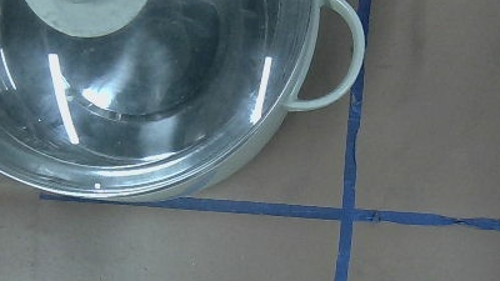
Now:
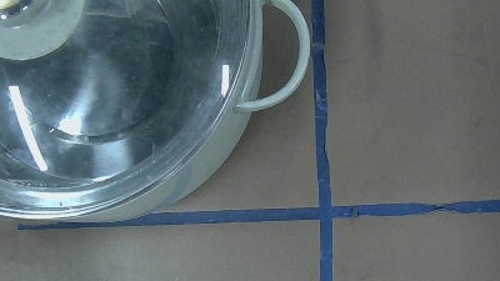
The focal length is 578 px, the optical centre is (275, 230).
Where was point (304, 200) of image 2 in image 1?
[328, 200]
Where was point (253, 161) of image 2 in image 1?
[281, 156]
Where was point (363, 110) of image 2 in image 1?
[396, 117]
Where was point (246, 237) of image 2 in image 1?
[267, 230]
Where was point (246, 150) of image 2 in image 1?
[276, 144]
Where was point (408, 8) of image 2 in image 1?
[452, 20]
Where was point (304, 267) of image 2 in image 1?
[320, 266]
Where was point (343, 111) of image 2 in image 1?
[376, 116]
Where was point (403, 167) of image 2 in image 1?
[428, 178]
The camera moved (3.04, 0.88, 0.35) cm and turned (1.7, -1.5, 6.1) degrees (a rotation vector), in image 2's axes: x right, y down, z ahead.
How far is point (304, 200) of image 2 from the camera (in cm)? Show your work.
Same point in image 1: (328, 200)
Lens distortion: small
Without the rotation = (328, 200) rotated by (-1.7, 1.5, -6.1) degrees = (341, 211)
Shift in x = 341 − 304 = 37 px
Pixels from centre = 341 − 275 = 66 px
Depth = (focal length × move right − pixels from centre × move ahead) ÷ shift = (578 × 3.04 − 66 × 0.35) ÷ 37 = (1757.12 − 23.1) ÷ 37 = 1734.02 ÷ 37 = 46.9 cm
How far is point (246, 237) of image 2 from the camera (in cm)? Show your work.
Same point in image 1: (267, 230)
Lens distortion: small
Without the rotation = (267, 230) rotated by (-1.7, 1.5, -6.1) degrees = (283, 247)
Shift in x = 283 − 246 = 37 px
Pixels from centre = 283 − 275 = 8 px
Depth = (focal length × move right − pixels from centre × move ahead) ÷ shift = (578 × 3.04 − 8 × 0.35) ÷ 37 = (1757.12 − 2.8) ÷ 37 = 1754.32 ÷ 37 = 47.4 cm
